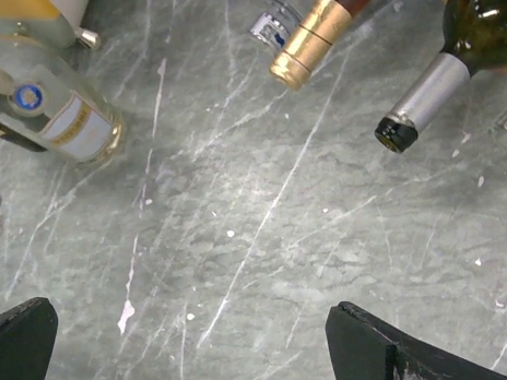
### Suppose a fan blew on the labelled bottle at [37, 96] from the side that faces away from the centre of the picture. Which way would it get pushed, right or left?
right

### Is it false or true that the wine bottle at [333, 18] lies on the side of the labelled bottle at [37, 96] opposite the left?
true

